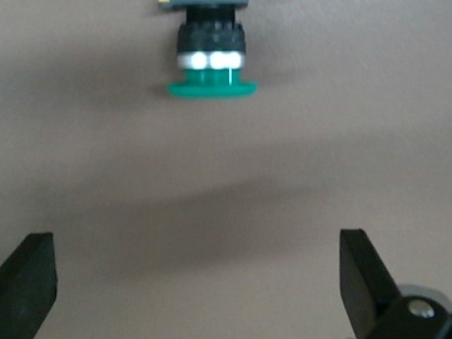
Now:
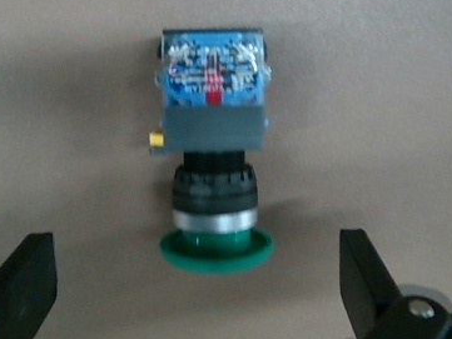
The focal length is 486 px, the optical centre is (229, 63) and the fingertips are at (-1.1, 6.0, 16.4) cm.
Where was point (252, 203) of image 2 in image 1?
[241, 48]
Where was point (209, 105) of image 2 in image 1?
out of view
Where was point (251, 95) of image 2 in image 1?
out of view
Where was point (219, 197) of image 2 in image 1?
[214, 39]
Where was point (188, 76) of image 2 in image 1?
out of view
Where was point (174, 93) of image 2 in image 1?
out of view
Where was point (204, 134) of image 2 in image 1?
out of view
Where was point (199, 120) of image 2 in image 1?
out of view
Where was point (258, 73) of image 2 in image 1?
out of view
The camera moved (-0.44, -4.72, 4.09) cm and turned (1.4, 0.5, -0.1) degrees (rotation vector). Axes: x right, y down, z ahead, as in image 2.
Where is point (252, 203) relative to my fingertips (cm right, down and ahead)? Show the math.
Same point in image 1: (241, 48)
Lens distortion: small
Corrected for the turn = (241, 48) rotated by (-1.4, -0.5, 0.1) degrees = (237, 60)
Shift in y = 60 − 203 = -143 px
Pixels from centre = 60 − 63 = -3 px
Depth = (focal length × move down − pixels from centre × move ahead) / shift = (486 × (-4.72) − (-3) × 4.09) / (-143) = (-2293.92 − (-12.27)) / (-143) = -2281.65 / (-143) = 16.0 cm
Right of the camera = (x − centre x) × depth / focal length = (252 − 229) × 16.0 / 486 = 0.8 cm
Down from the camera = (y − centre y) × depth / focal length = (203 − 63) × 16.0 / 486 = 4.6 cm
From the fingertips = (right, down, depth) − fingertips = (0.8, 4.6, 16.0) − (-1.1, 6.0, 16.4) = (1.9, -1.4, -0.4) cm
Between the fingers? maybe
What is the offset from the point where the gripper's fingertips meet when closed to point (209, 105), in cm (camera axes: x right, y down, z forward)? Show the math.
Same point in image 1: out of view, so can't triangulate
Depth ≈ 15.3 cm
Right of the camera = (x − centre x) × depth / focal length = (209 − 229) × 15.3 / 486 = -0.6 cm
Down from the camera = (y − centre y) × depth / focal length = (105 − 63) × 15.3 / 486 = 1.3 cm
From the fingertips = (right, down, depth) − fingertips = (-0.6, 1.3, 15.3) − (-1.1, 6.0, 16.4) = (0.5, -4.7, -1.1) cm
Between the fingers? no
